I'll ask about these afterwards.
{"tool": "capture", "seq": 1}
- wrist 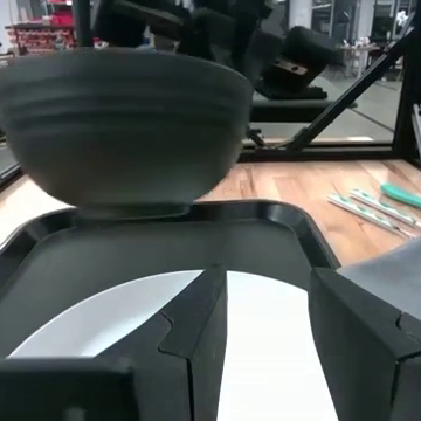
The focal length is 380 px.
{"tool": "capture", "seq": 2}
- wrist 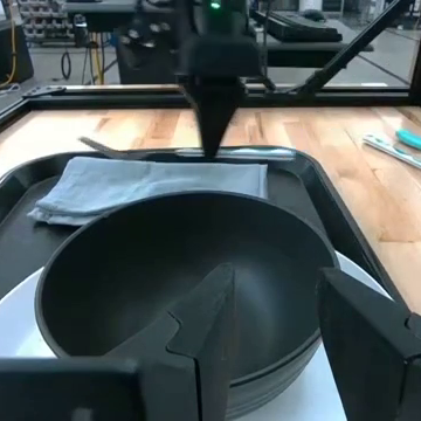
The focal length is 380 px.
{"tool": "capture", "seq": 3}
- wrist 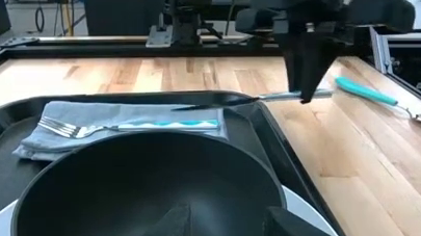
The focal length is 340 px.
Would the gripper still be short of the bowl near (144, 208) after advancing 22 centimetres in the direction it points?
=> No
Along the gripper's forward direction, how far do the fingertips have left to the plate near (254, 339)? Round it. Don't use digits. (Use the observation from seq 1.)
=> Fifteen centimetres
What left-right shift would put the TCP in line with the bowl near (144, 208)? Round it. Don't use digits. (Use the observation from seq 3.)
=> Five centimetres left
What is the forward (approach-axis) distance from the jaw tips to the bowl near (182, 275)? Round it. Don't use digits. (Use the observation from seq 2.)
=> Fourteen centimetres
